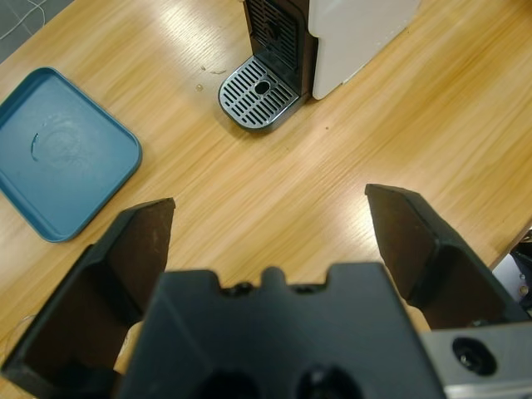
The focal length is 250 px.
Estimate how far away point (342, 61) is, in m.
0.271
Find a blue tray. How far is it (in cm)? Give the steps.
Pixel: (59, 159)
Opposite edges: (11, 201), (97, 105)
Apparent size = sqrt((97 - 11)^2 + (201 - 105)^2) = 129 px
Real size ≈ 17.2 cm
Distance from the camera = focal length * real size / apparent size = 250 * 17.2 / 129 = 33.3 cm
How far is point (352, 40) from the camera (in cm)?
25.1
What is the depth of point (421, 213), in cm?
8.4
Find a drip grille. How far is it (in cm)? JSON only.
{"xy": [260, 92], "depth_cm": 30.0}
